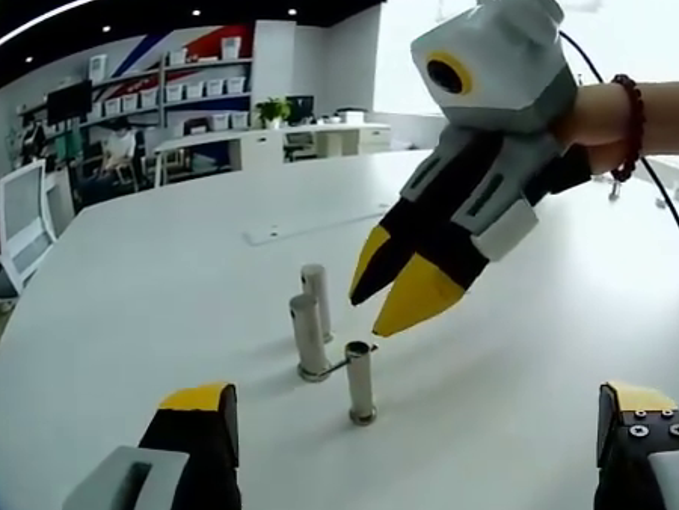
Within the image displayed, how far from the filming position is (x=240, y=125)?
4895mm

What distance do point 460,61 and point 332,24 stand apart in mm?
6172

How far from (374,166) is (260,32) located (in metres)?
5.14

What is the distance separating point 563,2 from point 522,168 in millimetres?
2901

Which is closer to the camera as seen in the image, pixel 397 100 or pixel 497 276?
pixel 497 276

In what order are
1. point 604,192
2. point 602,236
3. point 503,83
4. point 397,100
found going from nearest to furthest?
point 503,83
point 602,236
point 604,192
point 397,100

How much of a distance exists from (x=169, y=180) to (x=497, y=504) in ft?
15.42

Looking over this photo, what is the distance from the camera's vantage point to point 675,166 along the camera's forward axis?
44.17 inches

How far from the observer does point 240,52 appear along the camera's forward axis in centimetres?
447.8

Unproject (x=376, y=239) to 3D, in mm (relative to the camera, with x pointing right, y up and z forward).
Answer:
(22, 9, 188)

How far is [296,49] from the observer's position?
4.79 meters

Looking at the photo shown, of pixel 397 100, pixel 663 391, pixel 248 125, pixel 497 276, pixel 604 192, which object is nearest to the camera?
pixel 663 391

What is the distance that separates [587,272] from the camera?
0.34 metres

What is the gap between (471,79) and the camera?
12.4cm

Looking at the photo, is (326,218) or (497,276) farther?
(326,218)

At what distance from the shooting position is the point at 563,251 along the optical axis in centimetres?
40.5

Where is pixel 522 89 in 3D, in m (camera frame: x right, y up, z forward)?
(0.079, 0.076, 0.112)

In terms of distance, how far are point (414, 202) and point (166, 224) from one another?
546mm

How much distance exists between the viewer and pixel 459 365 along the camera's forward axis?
231 millimetres

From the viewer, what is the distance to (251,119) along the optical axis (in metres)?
4.93

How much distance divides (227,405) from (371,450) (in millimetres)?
118

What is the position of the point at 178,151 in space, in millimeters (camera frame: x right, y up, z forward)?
(-2369, 1411, 3989)

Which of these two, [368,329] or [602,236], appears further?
[602,236]
